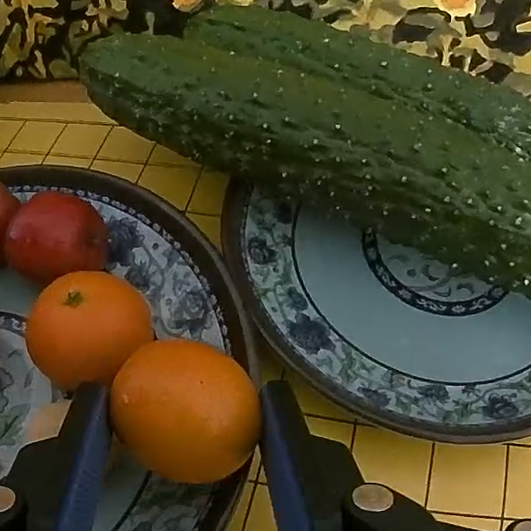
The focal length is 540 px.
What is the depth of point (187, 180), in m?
0.21
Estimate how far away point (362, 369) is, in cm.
14.4
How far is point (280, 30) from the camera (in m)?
0.18
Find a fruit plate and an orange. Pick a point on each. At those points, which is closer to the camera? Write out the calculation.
Fruit plate: at (418, 347), depth ≈ 14.9 cm
Orange: at (184, 406), depth ≈ 10.7 cm
Comparison: 10.7 < 14.9
Answer: orange
